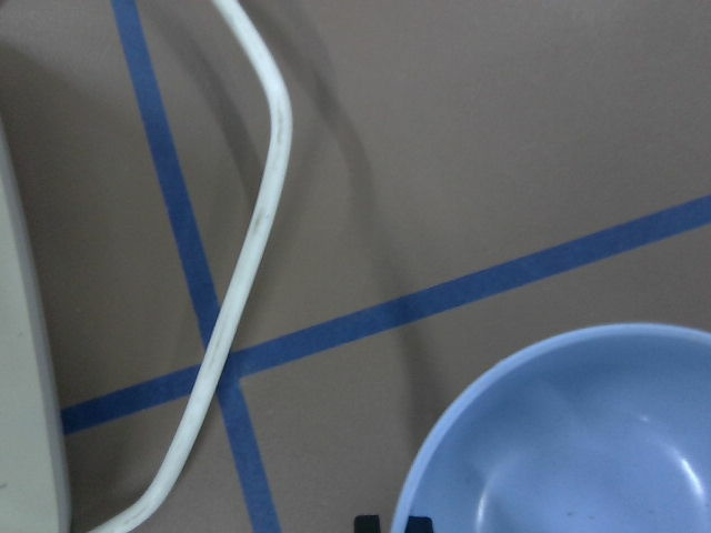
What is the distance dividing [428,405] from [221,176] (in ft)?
0.394

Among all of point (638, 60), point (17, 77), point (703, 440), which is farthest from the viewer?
point (17, 77)

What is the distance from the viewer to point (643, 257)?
19.0 centimetres

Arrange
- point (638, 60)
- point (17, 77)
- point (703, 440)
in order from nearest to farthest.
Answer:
point (703, 440), point (638, 60), point (17, 77)

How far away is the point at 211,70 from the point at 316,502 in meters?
0.175

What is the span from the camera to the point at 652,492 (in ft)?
0.594

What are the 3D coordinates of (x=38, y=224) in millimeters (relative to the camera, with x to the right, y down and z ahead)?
(-130, -18, 210)

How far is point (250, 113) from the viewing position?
208 millimetres

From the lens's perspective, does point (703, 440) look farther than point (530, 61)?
No

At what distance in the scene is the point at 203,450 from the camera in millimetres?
195

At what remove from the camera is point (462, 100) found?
20.2 centimetres

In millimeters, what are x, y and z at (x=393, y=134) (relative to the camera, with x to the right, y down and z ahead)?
(15, -53, 203)

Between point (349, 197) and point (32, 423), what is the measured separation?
0.134m

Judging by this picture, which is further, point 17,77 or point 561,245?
point 17,77

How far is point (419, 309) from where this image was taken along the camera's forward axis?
195 mm

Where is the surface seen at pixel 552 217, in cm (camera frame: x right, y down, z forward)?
(7.4, -1.9, 19.4)

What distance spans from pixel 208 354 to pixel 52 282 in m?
0.074

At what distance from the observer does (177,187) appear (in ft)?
0.681

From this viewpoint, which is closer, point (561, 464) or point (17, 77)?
point (561, 464)

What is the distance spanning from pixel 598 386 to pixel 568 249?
0.166 feet

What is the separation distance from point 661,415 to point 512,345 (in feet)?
0.181

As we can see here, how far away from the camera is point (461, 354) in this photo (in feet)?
0.629

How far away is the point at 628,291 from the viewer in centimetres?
18.9
